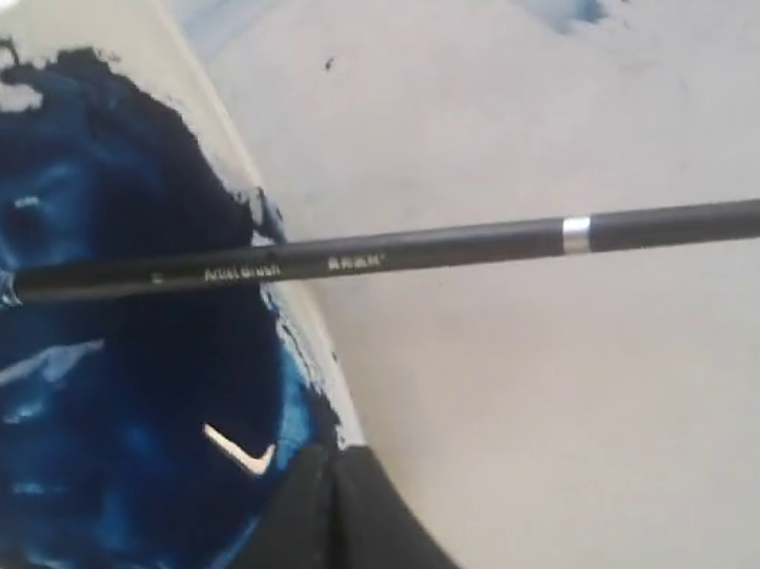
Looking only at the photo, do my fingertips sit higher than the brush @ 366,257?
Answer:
No.
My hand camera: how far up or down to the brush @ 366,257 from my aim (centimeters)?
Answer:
Target offset 1.9cm up.
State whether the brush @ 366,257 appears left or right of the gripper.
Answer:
Right.
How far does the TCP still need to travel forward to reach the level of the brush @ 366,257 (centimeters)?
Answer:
9.1cm.
